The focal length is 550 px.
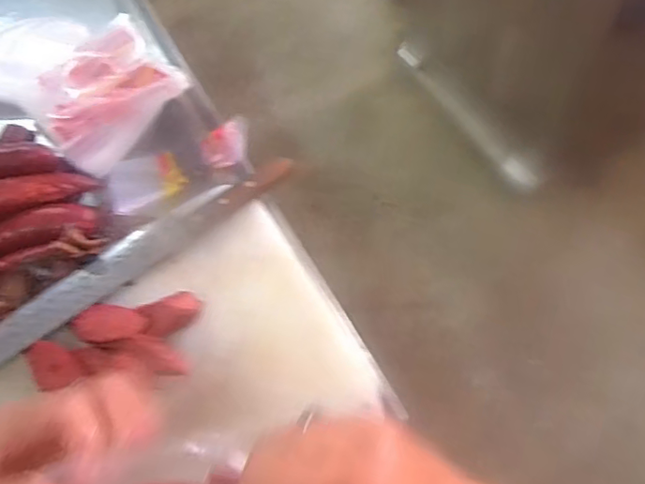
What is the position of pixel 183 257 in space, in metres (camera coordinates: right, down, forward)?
(-0.136, 0.011, 0.565)

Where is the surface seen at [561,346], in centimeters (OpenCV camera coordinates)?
(55.4, 23.5, 127.3)

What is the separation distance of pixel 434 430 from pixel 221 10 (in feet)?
5.100

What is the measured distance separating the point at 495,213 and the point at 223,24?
116.8 centimetres

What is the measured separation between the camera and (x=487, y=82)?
1.465 meters

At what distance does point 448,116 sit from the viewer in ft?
5.307

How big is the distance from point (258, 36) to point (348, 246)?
35.31 inches

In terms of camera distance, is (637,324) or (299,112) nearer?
(637,324)

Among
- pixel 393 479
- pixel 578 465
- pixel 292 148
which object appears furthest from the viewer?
pixel 292 148

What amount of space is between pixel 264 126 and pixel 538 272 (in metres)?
0.884

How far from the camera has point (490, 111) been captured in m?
1.475

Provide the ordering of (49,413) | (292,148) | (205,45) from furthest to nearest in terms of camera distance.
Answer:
(205,45) > (292,148) > (49,413)

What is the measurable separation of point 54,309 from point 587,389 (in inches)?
43.24

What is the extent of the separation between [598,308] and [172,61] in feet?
3.519

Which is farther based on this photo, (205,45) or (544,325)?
(205,45)

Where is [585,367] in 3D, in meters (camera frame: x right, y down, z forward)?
(0.591, 0.273, 1.234)

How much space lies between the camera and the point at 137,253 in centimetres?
56.9

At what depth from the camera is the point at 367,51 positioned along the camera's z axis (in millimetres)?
1821

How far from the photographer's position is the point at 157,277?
556 mm

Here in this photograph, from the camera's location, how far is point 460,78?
5.076ft

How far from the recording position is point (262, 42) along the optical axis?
186.9cm

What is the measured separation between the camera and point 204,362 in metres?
0.507
